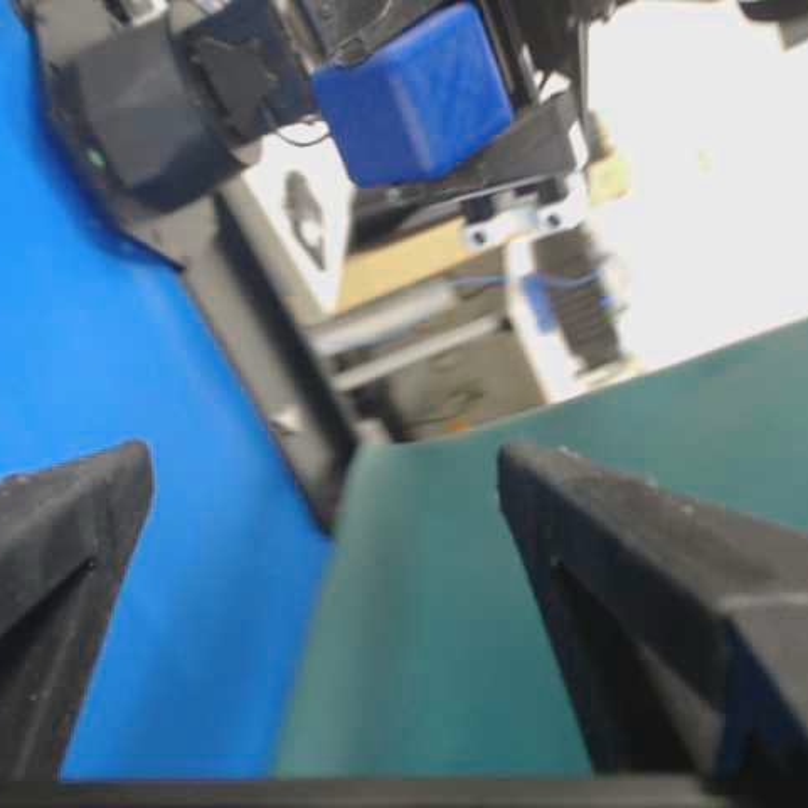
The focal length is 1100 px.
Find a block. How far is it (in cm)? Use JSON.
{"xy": [411, 91], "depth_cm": 31.5}
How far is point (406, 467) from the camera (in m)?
0.95
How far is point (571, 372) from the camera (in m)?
2.38
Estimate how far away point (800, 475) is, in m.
0.73
